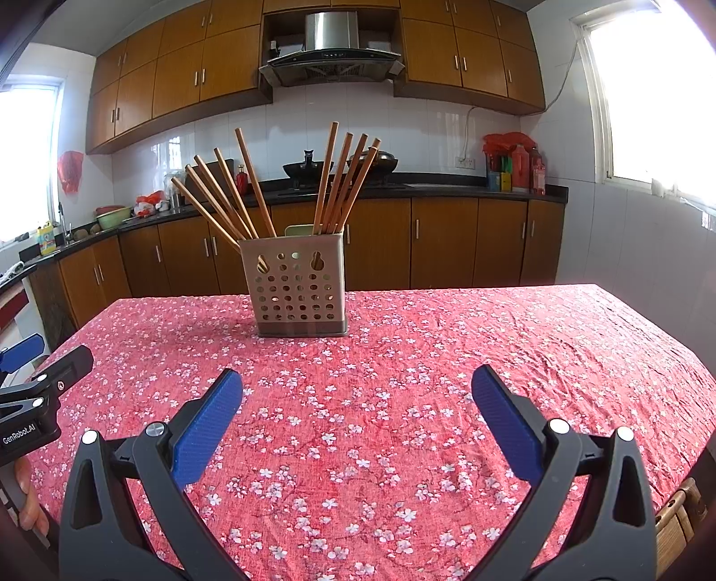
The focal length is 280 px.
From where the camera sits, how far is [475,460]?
184 mm

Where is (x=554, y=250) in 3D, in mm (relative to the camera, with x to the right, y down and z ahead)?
(1387, -283, 1579)

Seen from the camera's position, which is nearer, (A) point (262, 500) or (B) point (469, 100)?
(A) point (262, 500)

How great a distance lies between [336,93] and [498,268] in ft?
5.421

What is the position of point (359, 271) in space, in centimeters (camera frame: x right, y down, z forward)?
(1.1, -10.7, 154.9)

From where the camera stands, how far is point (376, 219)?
1.441 meters

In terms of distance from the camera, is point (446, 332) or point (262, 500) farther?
point (446, 332)

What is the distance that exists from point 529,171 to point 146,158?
9.819ft

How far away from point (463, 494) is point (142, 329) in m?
0.528

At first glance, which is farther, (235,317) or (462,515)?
(235,317)

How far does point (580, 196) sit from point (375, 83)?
1.633 m

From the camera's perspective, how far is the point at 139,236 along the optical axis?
1.333 m

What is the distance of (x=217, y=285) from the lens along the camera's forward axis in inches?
59.34

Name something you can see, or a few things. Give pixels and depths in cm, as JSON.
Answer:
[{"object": "beige perforated utensil holder", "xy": [300, 286], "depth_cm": 35.0}]

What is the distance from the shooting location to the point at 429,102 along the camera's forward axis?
5.489ft

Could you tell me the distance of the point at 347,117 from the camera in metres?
1.693

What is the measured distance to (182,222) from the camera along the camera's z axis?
133.9 centimetres

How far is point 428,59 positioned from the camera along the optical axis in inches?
49.11
